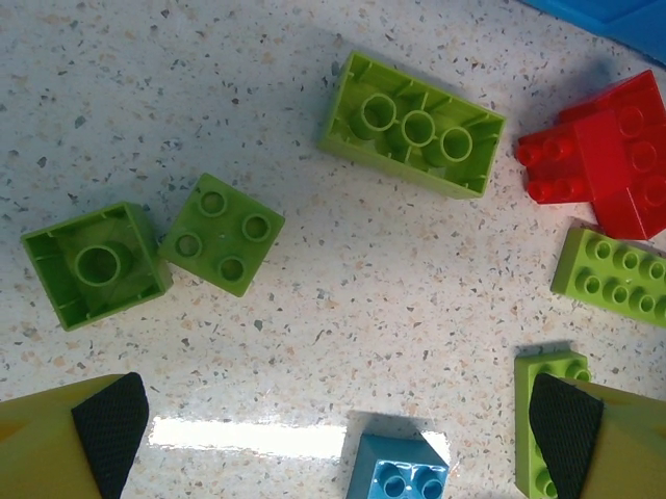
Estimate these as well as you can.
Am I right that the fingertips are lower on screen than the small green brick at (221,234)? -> Yes.
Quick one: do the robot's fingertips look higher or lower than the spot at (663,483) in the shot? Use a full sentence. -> In the shot, the robot's fingertips appear higher than the spot at (663,483).
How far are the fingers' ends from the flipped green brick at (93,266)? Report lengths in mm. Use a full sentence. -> Measured from the fingertips, the flipped green brick at (93,266) is 90 mm away.
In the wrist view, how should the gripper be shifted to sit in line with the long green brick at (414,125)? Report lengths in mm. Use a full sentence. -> You point straight at the long green brick at (414,125) after moving 28 mm to the right and 45 mm up.
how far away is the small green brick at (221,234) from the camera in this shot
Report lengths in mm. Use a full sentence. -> In camera coordinates, the small green brick at (221,234) has a depth of 134 mm.
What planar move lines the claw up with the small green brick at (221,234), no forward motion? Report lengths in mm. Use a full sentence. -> The alignment correction needed for the small green brick at (221,234) in the tool frame is 39 mm to the left and 16 mm up.
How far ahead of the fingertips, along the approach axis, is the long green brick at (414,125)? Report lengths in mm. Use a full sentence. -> Depth-wise, along the approach, the long green brick at (414,125) lies in front of the fingers by 88 mm.
